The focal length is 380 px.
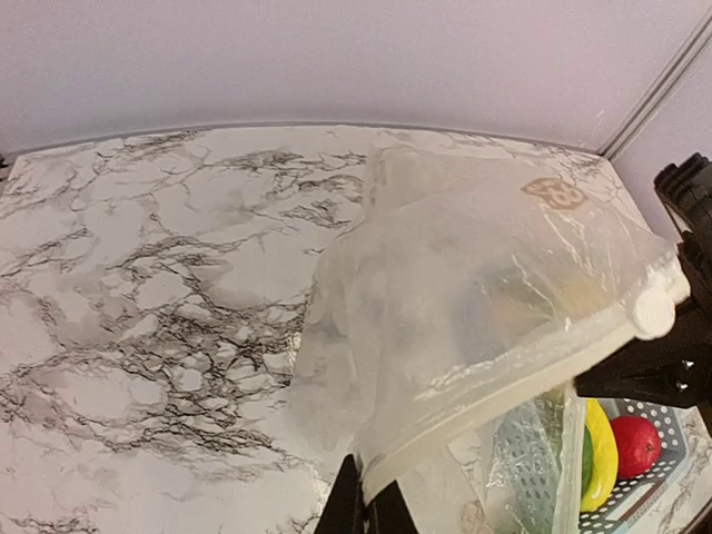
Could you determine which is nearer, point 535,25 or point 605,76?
point 535,25

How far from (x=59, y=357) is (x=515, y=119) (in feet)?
2.460

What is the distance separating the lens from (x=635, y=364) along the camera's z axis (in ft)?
0.482

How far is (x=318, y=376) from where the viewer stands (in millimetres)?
338

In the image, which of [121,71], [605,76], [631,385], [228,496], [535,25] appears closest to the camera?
[631,385]

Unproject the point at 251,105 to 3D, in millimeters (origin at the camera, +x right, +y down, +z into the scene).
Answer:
(-157, -239, 479)

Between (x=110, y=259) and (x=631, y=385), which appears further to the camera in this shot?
(x=110, y=259)

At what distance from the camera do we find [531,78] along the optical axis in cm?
52.2

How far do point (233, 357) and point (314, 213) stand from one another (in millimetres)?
190

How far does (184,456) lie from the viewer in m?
0.274

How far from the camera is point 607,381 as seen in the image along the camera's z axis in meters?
0.160

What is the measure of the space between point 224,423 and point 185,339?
0.287 ft

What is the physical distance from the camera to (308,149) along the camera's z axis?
47.9 cm

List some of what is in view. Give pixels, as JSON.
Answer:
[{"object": "zipper strip", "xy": [539, 373]}]

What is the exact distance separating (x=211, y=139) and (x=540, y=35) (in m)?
0.508

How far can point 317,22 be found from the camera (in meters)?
0.395

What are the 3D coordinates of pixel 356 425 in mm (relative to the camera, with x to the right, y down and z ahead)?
(-6, 137, 323)

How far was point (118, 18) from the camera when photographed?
307mm
